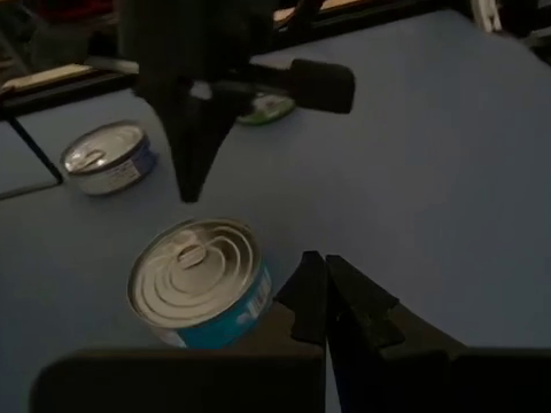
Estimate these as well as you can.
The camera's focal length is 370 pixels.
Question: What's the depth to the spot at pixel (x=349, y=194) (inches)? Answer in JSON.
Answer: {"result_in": 11.6}

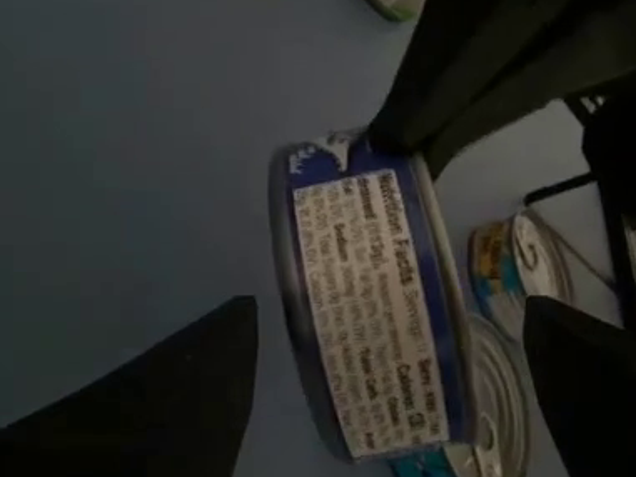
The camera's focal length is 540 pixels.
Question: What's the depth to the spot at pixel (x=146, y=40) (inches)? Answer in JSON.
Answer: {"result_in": 8.6}

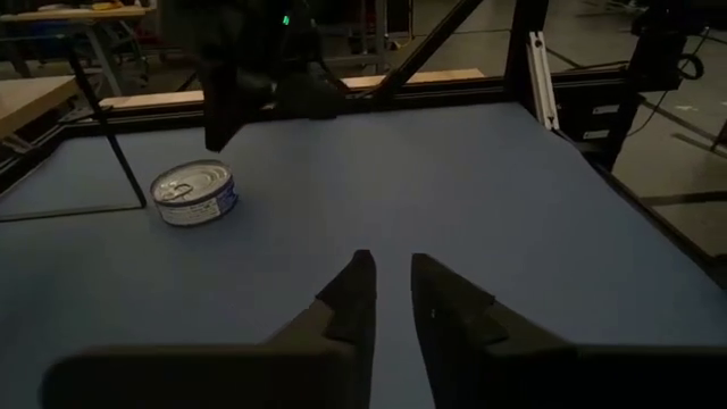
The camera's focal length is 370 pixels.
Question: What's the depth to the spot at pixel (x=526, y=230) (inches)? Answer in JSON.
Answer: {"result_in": 13.9}

